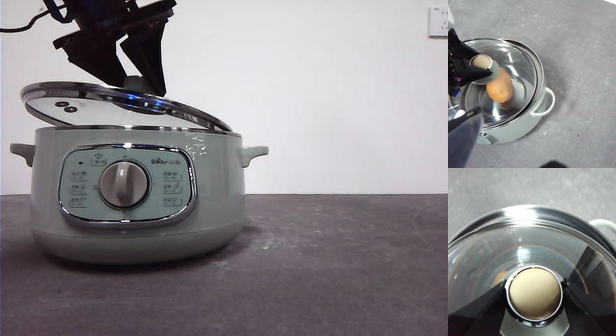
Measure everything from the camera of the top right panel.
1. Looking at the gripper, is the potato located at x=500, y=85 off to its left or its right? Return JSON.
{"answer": "left"}
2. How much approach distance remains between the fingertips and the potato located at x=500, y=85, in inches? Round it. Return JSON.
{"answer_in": 12}
